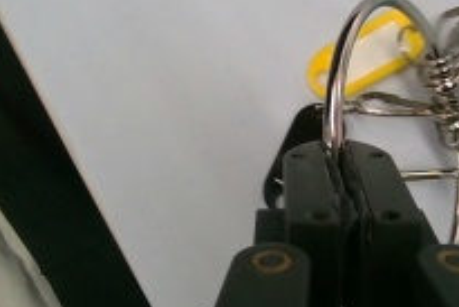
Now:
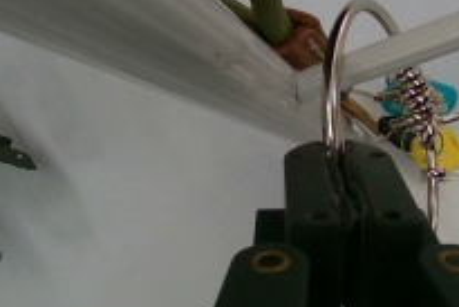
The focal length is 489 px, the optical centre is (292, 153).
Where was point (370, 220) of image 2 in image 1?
on the gripper
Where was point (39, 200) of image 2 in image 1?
out of view
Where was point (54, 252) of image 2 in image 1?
out of view
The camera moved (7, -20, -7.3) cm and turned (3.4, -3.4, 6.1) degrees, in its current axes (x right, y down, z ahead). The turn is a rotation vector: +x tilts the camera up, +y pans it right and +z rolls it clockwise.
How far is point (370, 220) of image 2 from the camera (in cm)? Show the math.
Same point in image 1: it moves with the camera, so can't triangulate
Estimated depth ≈ 8.1 cm
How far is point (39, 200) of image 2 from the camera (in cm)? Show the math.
Same point in image 1: out of view, so can't triangulate
Estimated depth ≈ 32.0 cm
